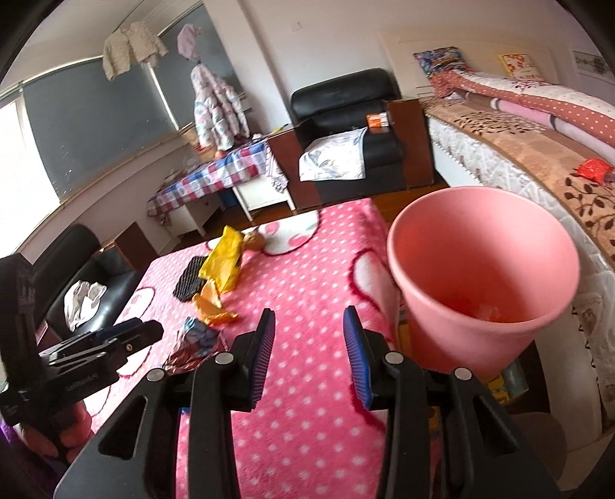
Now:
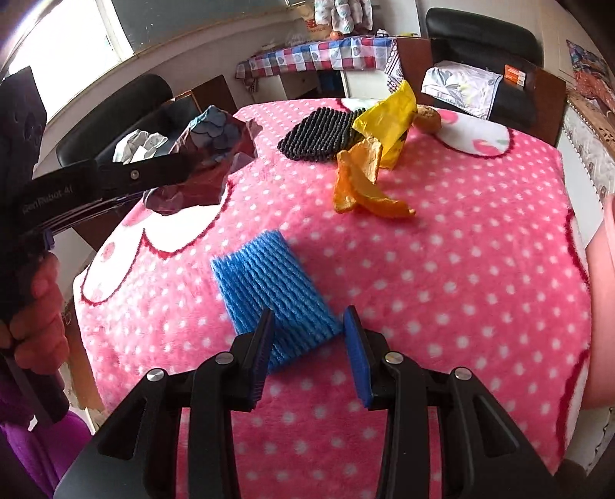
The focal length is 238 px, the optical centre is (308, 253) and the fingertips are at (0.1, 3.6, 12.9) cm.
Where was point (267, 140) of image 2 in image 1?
[169, 290]
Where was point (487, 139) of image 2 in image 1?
[300, 231]
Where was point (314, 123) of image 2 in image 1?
[190, 271]
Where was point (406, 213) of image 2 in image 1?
[232, 318]
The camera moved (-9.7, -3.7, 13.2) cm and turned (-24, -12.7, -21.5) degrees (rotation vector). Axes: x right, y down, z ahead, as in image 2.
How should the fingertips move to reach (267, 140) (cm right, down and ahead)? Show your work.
Match in image 1: (169, 290)
Lens distortion: too large to triangulate
Estimated depth: about 28.1 cm
Right of the camera: about -5.4 cm
Down from the camera: about -14.7 cm
Offset = (right, down, depth) - fingertips = (-5.4, -14.7, 28.1) - (0.1, 3.6, 12.9) = (-5.5, -18.3, 15.2) cm
Is that point where the fingertips would close? no
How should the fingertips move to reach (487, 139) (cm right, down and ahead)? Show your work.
Match in image 1: (300, 231)
Lens distortion: too large to triangulate
Estimated depth: about 18.7 cm
Right of the camera: about 20.3 cm
Down from the camera: about -12.9 cm
Offset = (right, down, depth) - fingertips = (20.3, -12.9, 18.7) - (0.1, 3.6, 12.9) = (20.2, -16.5, 5.8) cm
Is that point where the fingertips would close? no
